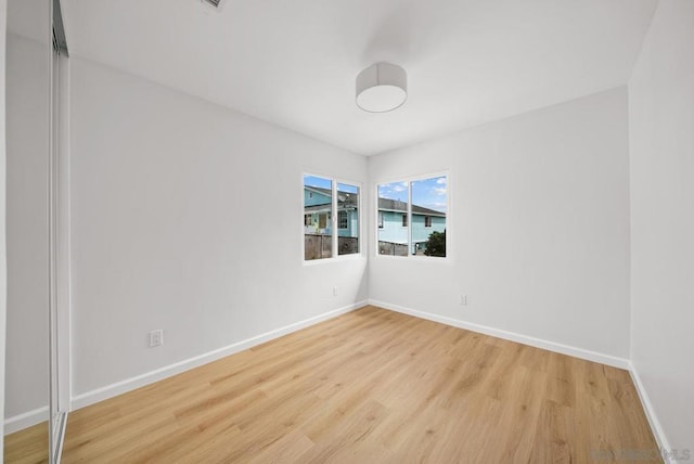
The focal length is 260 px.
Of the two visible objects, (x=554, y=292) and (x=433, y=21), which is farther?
(x=554, y=292)

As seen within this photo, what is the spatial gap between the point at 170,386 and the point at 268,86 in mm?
2595

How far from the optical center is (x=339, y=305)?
378cm

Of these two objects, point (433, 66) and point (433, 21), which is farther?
point (433, 66)

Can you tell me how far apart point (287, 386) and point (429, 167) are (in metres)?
3.01

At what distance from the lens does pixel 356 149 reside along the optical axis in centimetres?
391

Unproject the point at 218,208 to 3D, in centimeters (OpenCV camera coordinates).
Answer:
(-124, -22, 251)

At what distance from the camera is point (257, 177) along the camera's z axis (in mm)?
2828

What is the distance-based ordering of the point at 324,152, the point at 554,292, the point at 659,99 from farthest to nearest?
the point at 324,152 → the point at 554,292 → the point at 659,99

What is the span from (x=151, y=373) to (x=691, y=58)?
12.3ft

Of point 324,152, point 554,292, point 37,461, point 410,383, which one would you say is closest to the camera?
point 37,461

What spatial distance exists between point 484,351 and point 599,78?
8.55 ft

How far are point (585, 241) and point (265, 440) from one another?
3069 millimetres

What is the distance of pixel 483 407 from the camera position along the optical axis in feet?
5.96

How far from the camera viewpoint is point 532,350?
8.61 ft

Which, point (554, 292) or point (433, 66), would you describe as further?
point (554, 292)

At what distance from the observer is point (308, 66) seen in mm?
1994

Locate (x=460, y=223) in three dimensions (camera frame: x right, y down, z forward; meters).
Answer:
(1.41, -0.10, 3.24)

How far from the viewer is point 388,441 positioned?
1.54 m

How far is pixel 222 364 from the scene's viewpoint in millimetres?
2398

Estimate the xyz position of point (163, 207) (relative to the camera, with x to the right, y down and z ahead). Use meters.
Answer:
(-1.54, -0.20, 2.18)

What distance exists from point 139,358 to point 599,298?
3957 mm

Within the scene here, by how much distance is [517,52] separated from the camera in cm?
184
